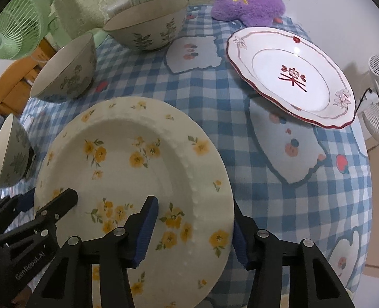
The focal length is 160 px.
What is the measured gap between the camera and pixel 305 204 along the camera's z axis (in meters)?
0.114

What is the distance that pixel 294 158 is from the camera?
13.0cm

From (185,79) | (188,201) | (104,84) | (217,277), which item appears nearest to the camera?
(217,277)

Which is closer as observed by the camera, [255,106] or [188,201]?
[188,201]

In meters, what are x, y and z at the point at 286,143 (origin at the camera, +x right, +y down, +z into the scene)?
(0.094, -0.010, 0.136)

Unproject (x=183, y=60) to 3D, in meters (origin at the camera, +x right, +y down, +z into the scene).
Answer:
(-0.009, -0.125, 0.190)

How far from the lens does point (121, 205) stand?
0.126 meters

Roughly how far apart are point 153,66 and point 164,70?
0.021 meters

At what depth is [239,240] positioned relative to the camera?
0.248ft

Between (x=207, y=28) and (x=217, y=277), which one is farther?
(x=207, y=28)

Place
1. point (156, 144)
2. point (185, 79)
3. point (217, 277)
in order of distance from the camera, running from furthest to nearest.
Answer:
point (185, 79), point (156, 144), point (217, 277)

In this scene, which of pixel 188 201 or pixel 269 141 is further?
pixel 269 141

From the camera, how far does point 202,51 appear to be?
0.193 m

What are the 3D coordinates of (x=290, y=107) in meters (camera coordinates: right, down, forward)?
(0.085, -0.040, 0.113)

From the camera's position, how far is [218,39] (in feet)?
0.647

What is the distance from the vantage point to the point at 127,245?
0.065m

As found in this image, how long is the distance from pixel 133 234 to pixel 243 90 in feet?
0.549

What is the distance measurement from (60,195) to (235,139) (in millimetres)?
173

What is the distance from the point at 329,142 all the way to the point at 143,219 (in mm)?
196

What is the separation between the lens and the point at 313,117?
10.8 centimetres

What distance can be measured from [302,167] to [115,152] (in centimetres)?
17.9

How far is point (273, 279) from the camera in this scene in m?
0.041

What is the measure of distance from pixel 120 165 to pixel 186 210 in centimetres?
7.7
